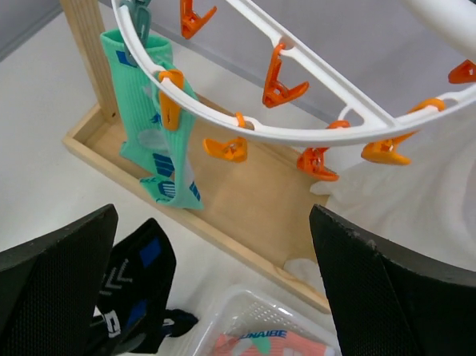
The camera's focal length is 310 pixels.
How long is a straight line from the fingertips to the orange clip @ (192, 22)? Use a full sentence.
The orange clip @ (192, 22) sits 20.1 cm from the gripper's fingertips.

